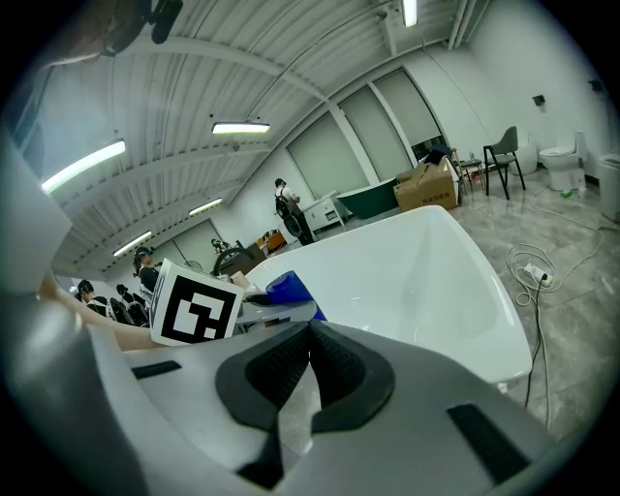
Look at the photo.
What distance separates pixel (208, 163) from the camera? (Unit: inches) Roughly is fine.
Somewhere near 106 in.
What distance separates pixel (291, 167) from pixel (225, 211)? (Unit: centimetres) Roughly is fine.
It's about 345 cm.
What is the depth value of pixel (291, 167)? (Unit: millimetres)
3712 mm, roughly.
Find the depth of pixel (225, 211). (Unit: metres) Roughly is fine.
Pixel (225, 211) sits about 5.36 m away.
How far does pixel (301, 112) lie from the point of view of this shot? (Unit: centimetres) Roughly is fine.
The depth is 265 cm.
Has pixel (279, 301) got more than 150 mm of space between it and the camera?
Yes.
